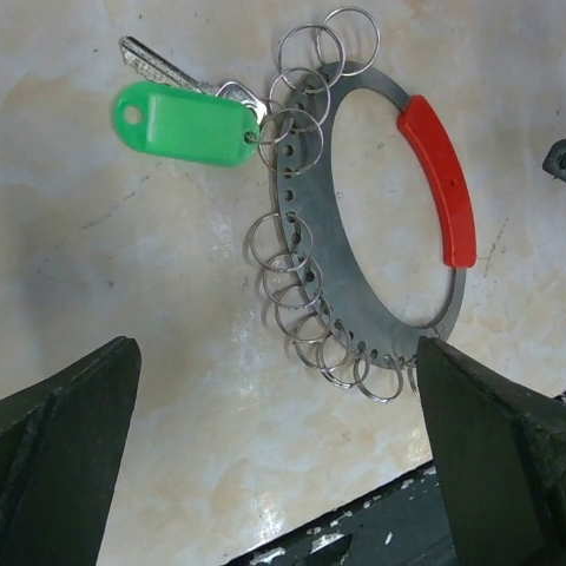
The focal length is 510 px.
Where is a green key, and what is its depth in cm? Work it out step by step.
Pixel: (183, 124)
Edge pixels: (115, 110), (256, 141)
Size in pixels = √((256 − 115)² + (141 − 110)²) = 144 px
True size ≈ 4.7 cm
Depth = focal length × true size ÷ size in pixels = 510 × 4.7 ÷ 144 = 16.6 cm
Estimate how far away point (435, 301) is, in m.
0.235
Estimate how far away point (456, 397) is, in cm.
11.6
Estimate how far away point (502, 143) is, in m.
0.244
